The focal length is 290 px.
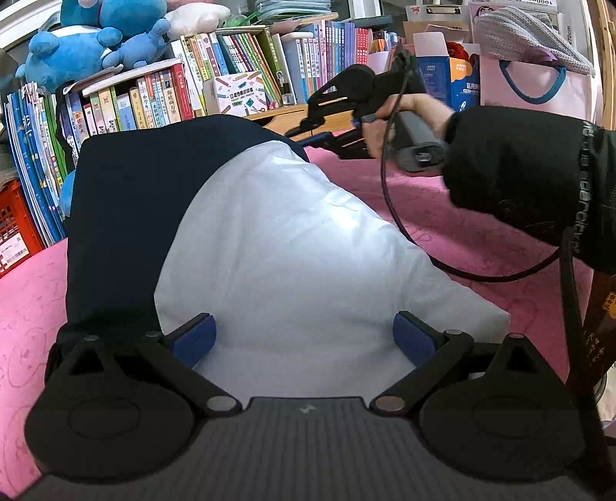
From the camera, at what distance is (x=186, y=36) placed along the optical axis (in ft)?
1.397

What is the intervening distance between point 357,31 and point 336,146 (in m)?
0.522

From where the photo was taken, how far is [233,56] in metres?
0.501

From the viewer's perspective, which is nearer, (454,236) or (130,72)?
(454,236)

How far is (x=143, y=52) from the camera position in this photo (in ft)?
1.209

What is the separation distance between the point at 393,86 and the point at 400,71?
2.1cm

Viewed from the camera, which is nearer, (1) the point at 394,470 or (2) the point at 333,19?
(1) the point at 394,470

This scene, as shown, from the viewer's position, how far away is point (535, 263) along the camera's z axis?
182 mm

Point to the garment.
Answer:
[231,231]

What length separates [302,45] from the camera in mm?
530

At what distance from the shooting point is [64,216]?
1.153 feet

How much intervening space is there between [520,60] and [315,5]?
516 mm

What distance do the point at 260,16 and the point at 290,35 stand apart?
0.115m

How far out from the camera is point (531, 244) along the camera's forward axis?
20.3 centimetres

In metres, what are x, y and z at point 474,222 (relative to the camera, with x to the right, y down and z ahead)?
(0.160, -0.028, 0.246)

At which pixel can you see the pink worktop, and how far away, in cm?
[481,239], 22.0 cm

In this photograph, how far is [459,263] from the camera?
0.197m

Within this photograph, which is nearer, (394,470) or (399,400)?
(394,470)

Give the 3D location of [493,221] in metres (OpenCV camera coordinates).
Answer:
(0.183, -0.029, 0.242)
